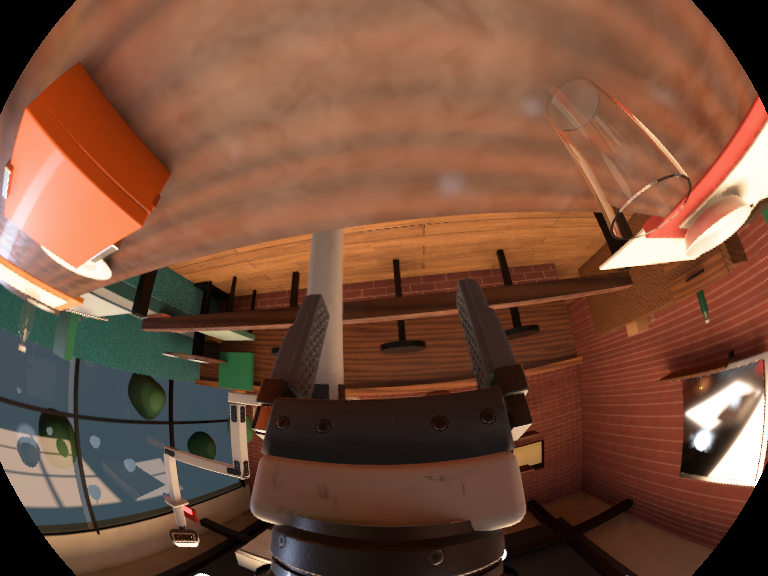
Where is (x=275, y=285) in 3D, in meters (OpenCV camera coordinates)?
(-1.042, -0.024, 2.289)

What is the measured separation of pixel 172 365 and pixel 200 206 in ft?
10.074

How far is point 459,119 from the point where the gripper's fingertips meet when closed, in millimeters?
130

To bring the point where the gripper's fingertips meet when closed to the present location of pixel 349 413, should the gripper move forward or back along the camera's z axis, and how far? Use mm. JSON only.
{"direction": "back", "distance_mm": 66}

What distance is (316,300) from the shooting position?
0.124 m

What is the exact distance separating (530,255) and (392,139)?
7.366 ft

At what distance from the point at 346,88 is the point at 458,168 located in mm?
109

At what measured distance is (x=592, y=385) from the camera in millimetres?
2849

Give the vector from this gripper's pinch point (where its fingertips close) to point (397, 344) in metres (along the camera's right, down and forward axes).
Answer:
(0.083, 0.353, 1.454)

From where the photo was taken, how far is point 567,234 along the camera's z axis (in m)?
1.656

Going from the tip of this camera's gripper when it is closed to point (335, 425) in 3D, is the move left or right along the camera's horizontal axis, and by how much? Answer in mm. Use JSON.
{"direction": "left", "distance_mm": 16}

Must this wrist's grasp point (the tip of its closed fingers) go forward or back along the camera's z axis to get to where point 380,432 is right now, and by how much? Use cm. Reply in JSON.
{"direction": "back", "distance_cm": 7.2}

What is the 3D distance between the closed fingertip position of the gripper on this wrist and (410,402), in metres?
0.071

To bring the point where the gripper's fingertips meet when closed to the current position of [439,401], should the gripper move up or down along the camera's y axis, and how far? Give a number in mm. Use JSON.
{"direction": "down", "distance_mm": 25}

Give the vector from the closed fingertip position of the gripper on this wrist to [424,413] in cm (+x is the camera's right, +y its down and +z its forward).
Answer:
(0.8, 2.8, -6.9)

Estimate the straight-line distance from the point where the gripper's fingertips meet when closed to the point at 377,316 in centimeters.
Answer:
63.6

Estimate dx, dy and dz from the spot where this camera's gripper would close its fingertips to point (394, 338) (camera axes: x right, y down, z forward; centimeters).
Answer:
(8.6, 42.5, 200.4)

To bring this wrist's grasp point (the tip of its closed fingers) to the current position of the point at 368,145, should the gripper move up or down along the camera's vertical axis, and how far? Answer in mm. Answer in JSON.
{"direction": "up", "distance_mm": 108}

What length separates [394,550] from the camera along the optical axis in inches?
1.08

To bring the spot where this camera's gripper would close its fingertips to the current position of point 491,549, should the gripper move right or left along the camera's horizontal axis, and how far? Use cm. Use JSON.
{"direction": "right", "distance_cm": 2.0}
